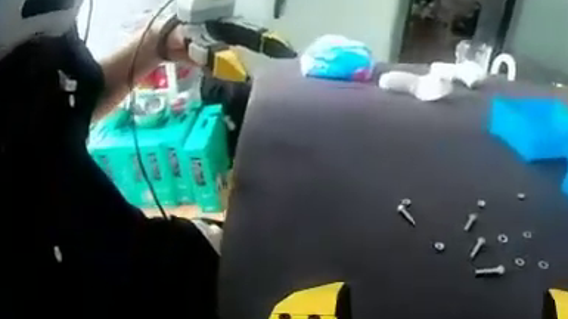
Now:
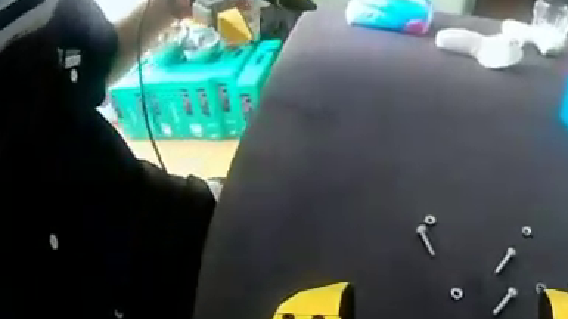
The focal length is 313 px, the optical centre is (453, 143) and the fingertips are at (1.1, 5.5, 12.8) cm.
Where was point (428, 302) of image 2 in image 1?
[415, 261]
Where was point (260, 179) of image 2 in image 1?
[256, 203]
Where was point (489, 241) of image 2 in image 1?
[453, 212]
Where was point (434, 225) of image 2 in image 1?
[410, 205]
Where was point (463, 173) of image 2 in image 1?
[423, 172]
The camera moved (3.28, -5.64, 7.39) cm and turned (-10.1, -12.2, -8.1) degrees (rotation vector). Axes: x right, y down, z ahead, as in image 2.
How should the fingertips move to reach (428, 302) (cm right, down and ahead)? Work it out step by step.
Match in image 1: (415, 261)
Lens distortion: too large to triangulate
Depth ~ 18.9 cm
Right of the camera ~ -1.7 cm
Down from the camera ~ 10.5 cm
Offset = (right, down, depth) - fingertips = (-1.7, 10.5, 18.9) - (1.1, 5.5, 12.8) = (-2.8, 5.0, 6.1) cm
Would closing now pinch that exact spot? no
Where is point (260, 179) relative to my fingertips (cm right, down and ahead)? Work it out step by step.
Match in image 1: (256, 203)
Lens distortion: large, but it has little effect on this depth
Corrected for the turn = (256, 203) rotated by (10.1, 12.2, 8.1) degrees = (339, 123)
Parallax in x = 339 - 260 = 79 px
Pixels from centre = 339 - 453 = -114 px
Depth = (focal length * move right - pixels from centre * move ahead) / parallax = (313 * 3.28 - (-114) * 7.39) / 79 = (1026.64 - (-842.46)) / 79 = 1869.1 / 79 = 23.7 cm
Right of the camera ~ -17.0 cm
Down from the camera ~ 3.1 cm
Offset = (right, down, depth) - fingertips = (-17.0, 3.1, 23.7) - (1.1, 5.5, 12.8) = (-18.1, -2.4, 10.9) cm
Would closing now pinch that exact spot? no
